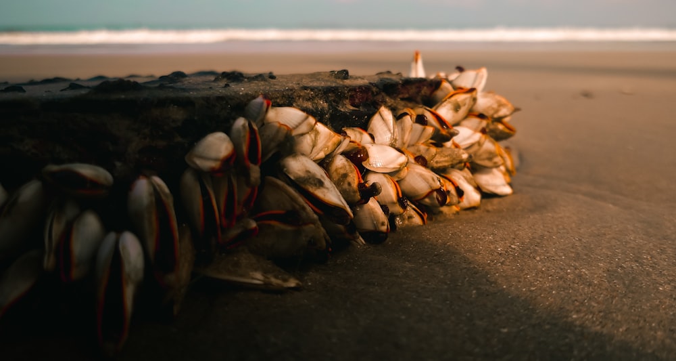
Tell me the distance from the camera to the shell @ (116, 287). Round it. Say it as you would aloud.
Twenty centimetres
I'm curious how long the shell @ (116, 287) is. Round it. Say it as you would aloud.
Four centimetres
